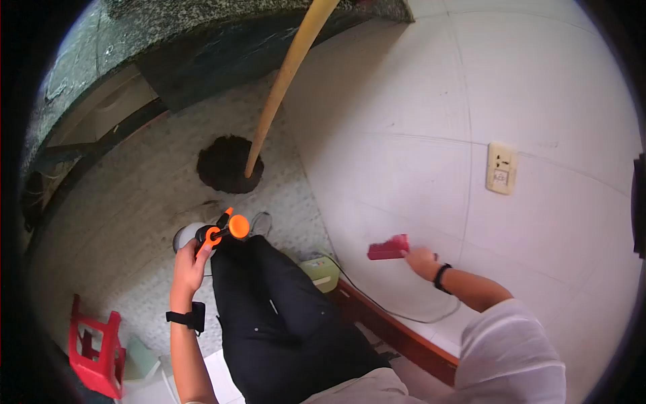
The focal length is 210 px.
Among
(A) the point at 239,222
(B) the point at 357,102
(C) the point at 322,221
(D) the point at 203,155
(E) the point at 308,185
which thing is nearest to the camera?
(A) the point at 239,222

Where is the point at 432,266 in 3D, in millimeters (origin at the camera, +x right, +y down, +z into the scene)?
(293, 177, 543)

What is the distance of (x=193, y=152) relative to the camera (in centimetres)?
72.5

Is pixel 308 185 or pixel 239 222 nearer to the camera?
pixel 239 222

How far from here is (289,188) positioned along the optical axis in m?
1.091

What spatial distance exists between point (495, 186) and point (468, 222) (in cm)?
14.5

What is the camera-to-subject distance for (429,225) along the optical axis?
1.975ft

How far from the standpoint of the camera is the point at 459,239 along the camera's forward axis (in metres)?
0.523

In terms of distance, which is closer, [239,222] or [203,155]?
[239,222]

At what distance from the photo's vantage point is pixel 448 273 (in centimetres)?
43.9

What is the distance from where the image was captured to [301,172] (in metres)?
1.109

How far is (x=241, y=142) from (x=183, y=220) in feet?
1.471

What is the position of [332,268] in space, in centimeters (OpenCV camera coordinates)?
(-0.7, 34.0, 110.2)

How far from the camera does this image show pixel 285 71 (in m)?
0.287

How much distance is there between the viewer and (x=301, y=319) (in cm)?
51.9

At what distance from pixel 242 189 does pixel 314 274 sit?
1.899 feet

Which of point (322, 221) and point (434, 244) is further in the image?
point (322, 221)

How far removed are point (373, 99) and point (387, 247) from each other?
544 mm

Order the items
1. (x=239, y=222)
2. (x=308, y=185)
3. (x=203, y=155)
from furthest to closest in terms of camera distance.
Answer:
(x=308, y=185), (x=203, y=155), (x=239, y=222)

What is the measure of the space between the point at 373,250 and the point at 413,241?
0.655ft

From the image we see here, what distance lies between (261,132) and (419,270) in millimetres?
595

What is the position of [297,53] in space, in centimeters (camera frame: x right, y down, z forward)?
(-5.6, -24.1, 25.6)

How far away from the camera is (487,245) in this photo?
43.6 cm
